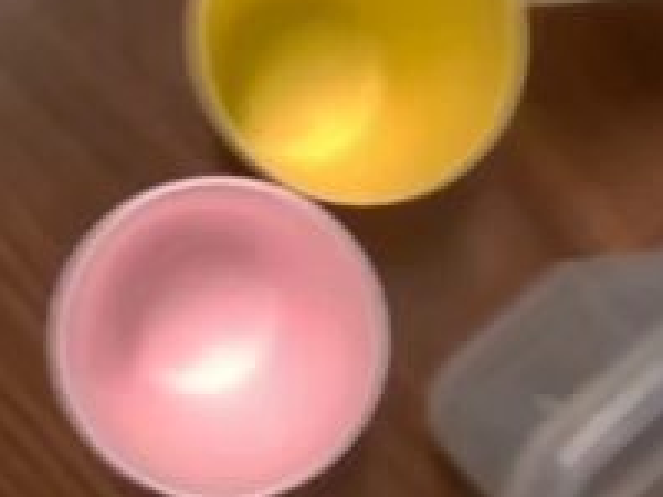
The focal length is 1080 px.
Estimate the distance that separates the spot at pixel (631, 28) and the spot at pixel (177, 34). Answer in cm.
14.1cm.

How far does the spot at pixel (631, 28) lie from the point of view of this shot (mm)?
351mm.

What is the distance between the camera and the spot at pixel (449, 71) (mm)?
287mm.

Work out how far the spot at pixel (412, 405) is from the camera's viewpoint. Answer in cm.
34.1cm.

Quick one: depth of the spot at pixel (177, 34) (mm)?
323mm.

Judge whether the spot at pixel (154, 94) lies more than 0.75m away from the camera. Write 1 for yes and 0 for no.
0

